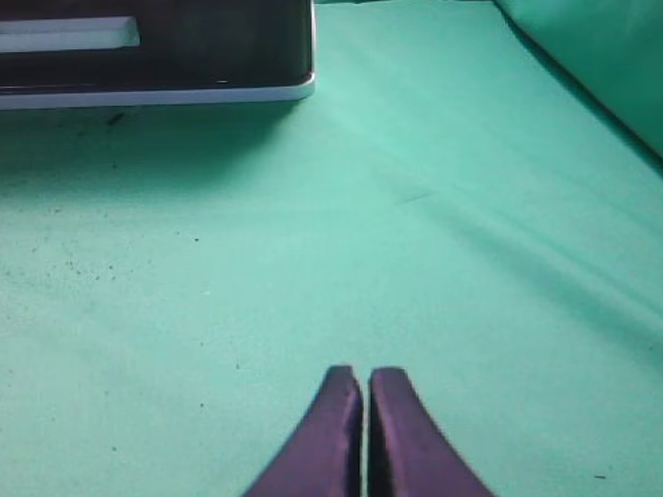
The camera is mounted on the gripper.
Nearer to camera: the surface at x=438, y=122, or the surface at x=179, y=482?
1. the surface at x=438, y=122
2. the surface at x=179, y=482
2. the surface at x=179, y=482
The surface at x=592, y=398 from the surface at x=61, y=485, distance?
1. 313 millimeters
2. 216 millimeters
2. 216 millimeters
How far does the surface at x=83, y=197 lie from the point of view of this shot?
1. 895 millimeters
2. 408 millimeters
2. 408 millimeters
